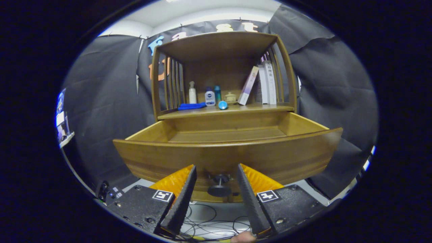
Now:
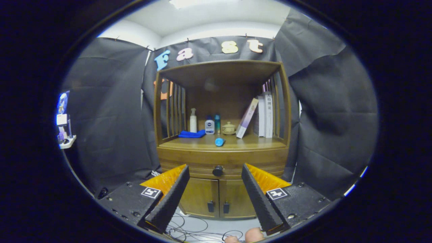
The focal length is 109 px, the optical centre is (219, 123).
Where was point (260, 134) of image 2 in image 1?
[263, 101]
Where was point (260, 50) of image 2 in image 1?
[255, 30]
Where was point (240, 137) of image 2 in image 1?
[243, 104]
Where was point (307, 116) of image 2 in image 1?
[307, 91]
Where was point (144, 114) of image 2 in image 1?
[141, 98]
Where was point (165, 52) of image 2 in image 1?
[159, 38]
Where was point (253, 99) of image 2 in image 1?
[254, 67]
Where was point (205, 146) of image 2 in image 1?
[208, 112]
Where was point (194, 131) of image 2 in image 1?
[194, 102]
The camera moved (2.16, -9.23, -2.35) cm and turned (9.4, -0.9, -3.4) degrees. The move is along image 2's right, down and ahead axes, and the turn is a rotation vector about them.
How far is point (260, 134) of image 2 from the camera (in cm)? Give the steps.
Match in image 1: (263, 101)
Lens distortion: too large to triangulate
Depth ≈ 54.7 cm
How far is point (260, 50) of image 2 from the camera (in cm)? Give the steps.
Match in image 1: (255, 30)
Lens distortion: too large to triangulate
Depth ≈ 98.0 cm
